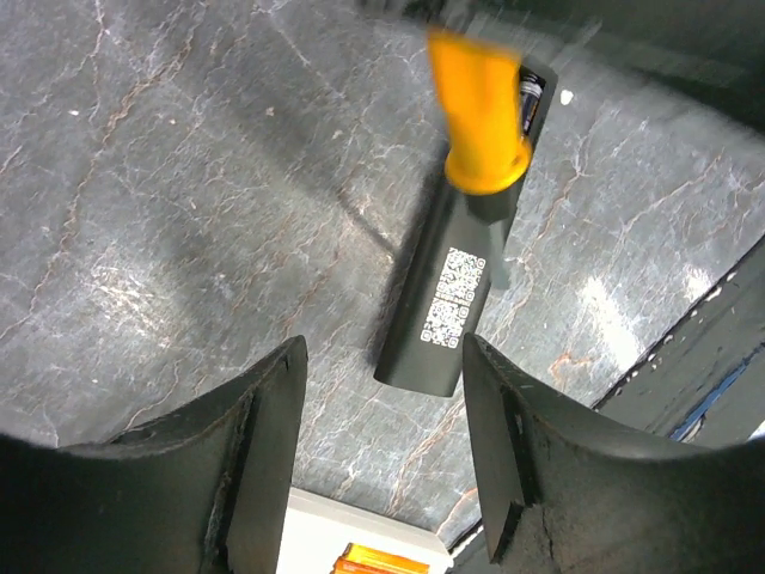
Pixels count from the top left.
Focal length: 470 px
1. Assuming the gripper stays put, which way should the battery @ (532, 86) be moved to align with it? Pick left or right.
A) right B) left
B) left
2. Moving the gripper left: does that take it away from the black bar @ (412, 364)?
A) No B) Yes
B) Yes
3. As seen in the frame, should the black bar be carried up or down to reach the battery?
A) up B) down
A) up
